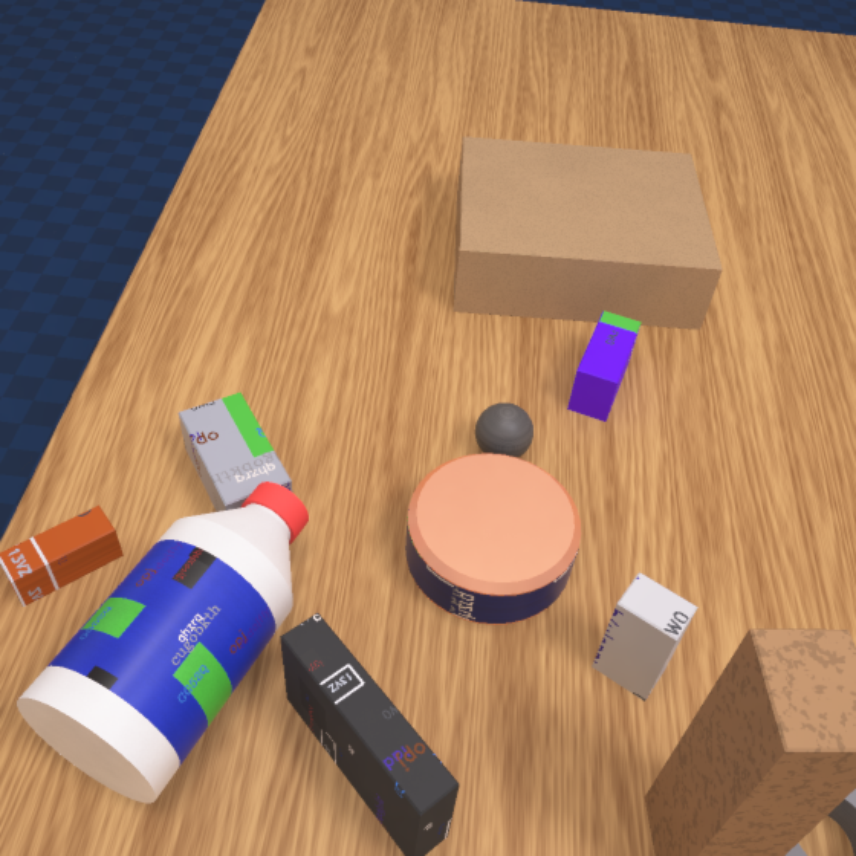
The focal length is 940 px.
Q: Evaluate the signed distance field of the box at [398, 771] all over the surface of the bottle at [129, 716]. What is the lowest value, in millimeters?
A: 13 mm
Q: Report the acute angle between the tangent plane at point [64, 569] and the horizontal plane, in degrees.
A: 90°
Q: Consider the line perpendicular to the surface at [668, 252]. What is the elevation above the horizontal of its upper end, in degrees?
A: 90°
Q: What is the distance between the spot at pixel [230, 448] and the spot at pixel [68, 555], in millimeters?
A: 92 mm
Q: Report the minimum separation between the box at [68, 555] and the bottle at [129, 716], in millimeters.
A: 33 mm
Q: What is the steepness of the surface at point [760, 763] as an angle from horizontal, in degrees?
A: 90°
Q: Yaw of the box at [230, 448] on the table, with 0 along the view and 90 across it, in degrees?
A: 33°
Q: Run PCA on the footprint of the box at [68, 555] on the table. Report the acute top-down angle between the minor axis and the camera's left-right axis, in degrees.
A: 49°
